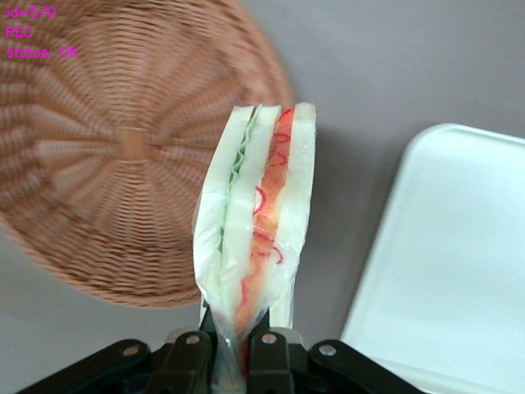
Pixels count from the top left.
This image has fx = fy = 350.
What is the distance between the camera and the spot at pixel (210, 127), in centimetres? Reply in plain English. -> Seen from the camera, the spot at pixel (210, 127) lies at a depth of 30.4 centimeters.
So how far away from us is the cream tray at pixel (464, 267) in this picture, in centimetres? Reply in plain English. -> From the look of it, the cream tray at pixel (464, 267) is 31.8 centimeters from the camera.
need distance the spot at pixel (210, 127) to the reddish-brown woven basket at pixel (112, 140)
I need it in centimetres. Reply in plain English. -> distance from the spot at pixel (210, 127) to the reddish-brown woven basket at pixel (112, 140) is roughly 9.6 centimeters
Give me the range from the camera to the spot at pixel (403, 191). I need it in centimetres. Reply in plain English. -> The camera is separated from the spot at pixel (403, 191) by 30.4 centimeters.
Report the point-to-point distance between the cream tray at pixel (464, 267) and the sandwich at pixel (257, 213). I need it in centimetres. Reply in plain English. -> Between the cream tray at pixel (464, 267) and the sandwich at pixel (257, 213), the distance is 26.7 centimeters.
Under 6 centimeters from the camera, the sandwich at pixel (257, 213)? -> No.
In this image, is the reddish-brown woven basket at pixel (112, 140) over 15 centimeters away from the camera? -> Yes.
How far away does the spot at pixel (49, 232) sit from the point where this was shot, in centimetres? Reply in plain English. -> From where the picture was taken, the spot at pixel (49, 232) is about 33.8 centimeters away.
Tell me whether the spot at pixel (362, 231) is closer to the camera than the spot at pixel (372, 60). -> No.
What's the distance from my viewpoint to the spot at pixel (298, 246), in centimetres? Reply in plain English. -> In camera coordinates, the spot at pixel (298, 246) has a depth of 13.7 centimeters.
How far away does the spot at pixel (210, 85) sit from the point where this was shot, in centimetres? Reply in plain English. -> Relative to the camera, the spot at pixel (210, 85) sits at a depth of 29.2 centimeters.
